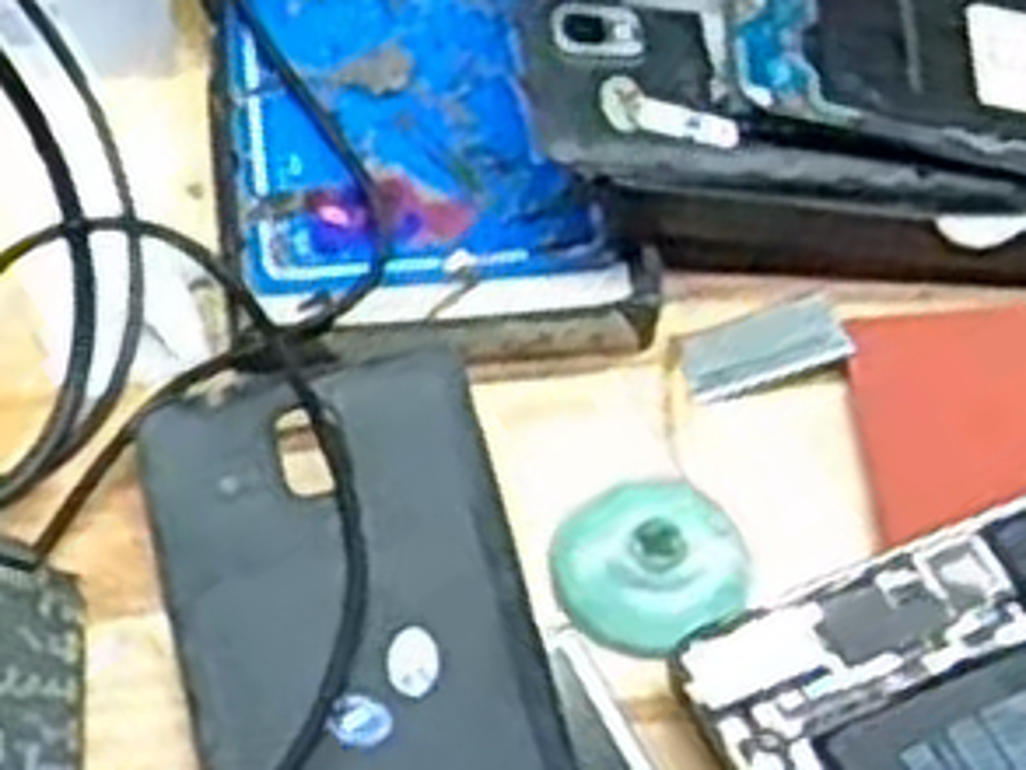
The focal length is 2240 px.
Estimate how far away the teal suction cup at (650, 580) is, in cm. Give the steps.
Endpoints: (548, 569), (754, 569)
True span ≈ 4.6 cm
Span in the image = 754 − 548 = 206 px
Depth = focal length × true span / span in the image = 2240 × 4.6 / 206 = 50.0 cm
